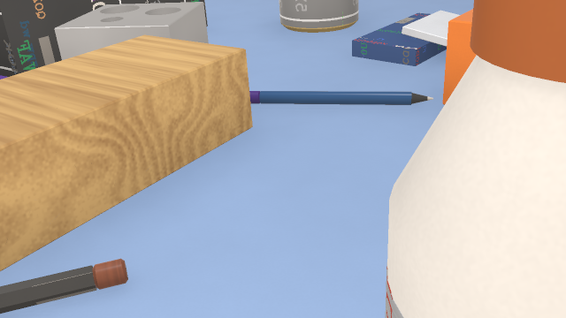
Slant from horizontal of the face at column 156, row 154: 90°
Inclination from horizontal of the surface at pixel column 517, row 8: 90°
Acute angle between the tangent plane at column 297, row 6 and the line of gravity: 0°
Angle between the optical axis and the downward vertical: 64°
